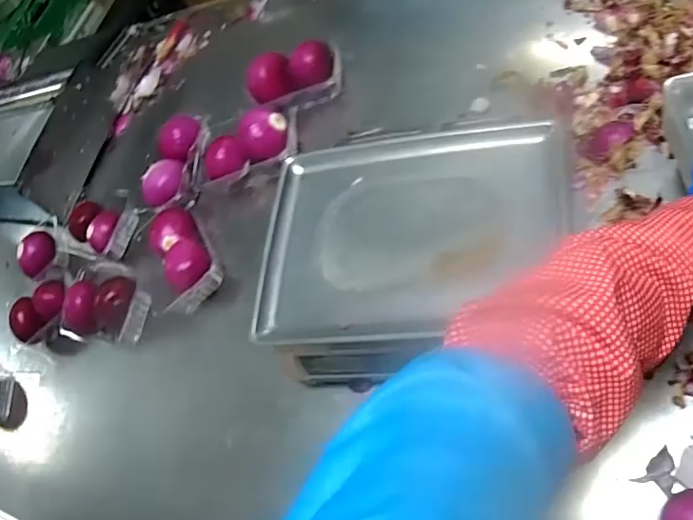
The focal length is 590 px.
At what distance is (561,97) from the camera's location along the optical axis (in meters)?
0.715

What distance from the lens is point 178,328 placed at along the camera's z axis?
84.2 cm

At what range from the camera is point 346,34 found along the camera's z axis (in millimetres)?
1013

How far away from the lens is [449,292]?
0.568 m

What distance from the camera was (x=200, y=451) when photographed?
0.741 m

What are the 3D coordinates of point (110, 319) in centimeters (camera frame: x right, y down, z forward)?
(-37.5, 8.2, 85.9)

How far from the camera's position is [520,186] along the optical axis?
1.908 ft

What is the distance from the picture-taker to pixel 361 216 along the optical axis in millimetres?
649

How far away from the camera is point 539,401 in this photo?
0.924 ft

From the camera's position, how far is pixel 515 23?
0.826 m
